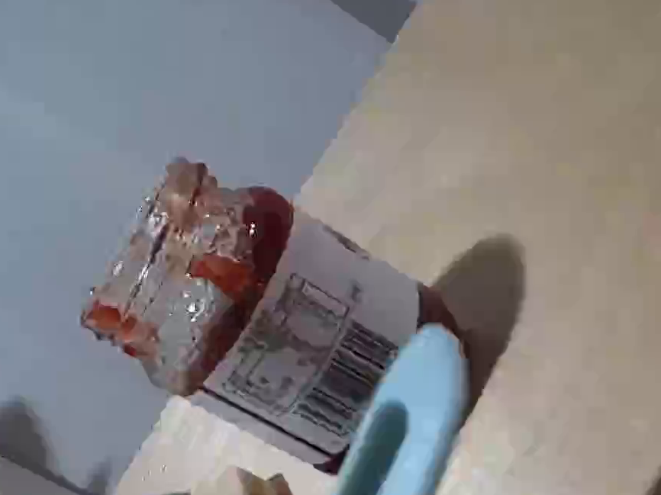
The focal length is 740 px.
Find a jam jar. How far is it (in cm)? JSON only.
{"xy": [244, 305], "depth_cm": 16.7}
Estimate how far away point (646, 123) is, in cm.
17.6
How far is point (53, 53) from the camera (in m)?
1.447
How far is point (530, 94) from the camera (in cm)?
24.2
